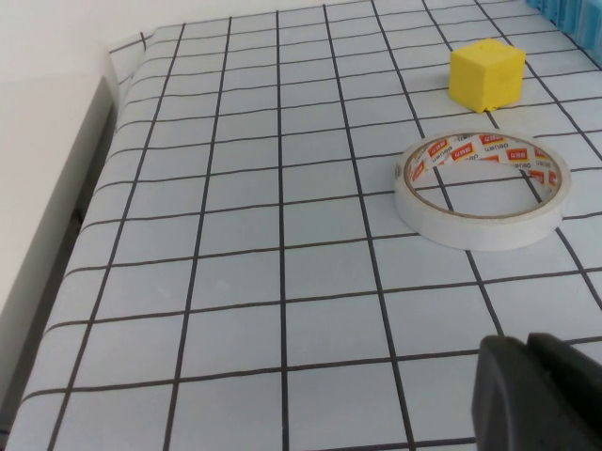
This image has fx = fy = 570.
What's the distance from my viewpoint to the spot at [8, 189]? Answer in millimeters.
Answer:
Close to 485 millimeters.
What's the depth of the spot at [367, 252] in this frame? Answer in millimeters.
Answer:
It's roughly 322 millimeters from the lens.
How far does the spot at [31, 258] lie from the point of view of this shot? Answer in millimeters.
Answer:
Estimated at 421 millimeters.
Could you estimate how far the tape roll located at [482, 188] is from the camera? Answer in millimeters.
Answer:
Close to 356 millimeters.
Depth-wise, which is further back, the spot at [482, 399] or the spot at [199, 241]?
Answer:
That's the spot at [199, 241].
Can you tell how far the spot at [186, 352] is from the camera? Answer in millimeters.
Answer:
Maybe 281 millimeters.
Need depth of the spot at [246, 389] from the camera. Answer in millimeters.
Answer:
About 261 millimeters.
